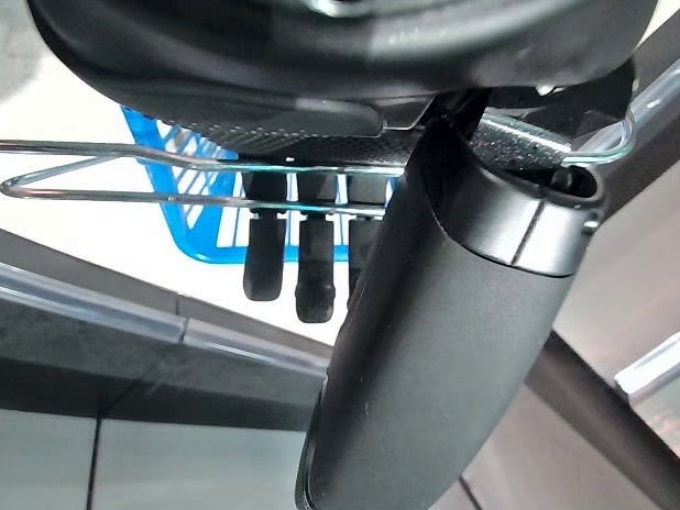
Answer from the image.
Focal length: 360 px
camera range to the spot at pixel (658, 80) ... 0.745 meters.
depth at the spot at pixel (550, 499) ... 1.037 meters.
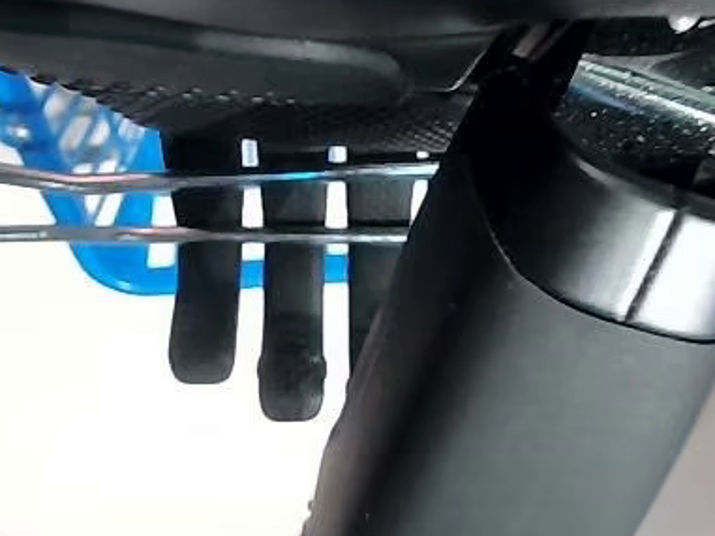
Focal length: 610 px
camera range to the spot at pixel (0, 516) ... 0.804 meters.
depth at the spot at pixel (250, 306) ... 0.803 meters.
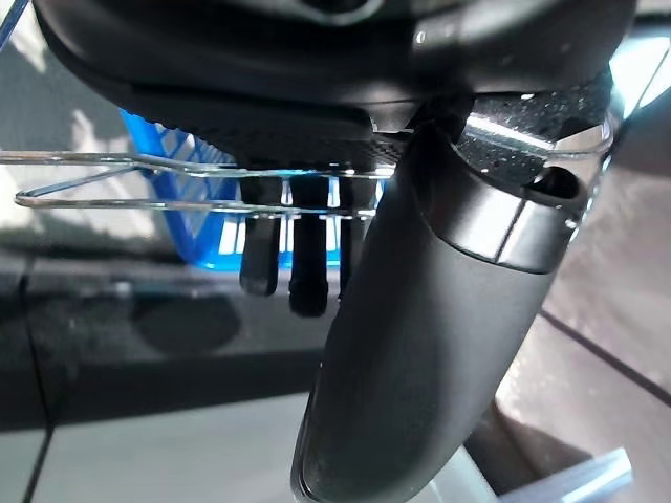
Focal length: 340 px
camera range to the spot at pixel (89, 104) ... 0.496 meters.
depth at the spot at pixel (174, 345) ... 0.575 meters.
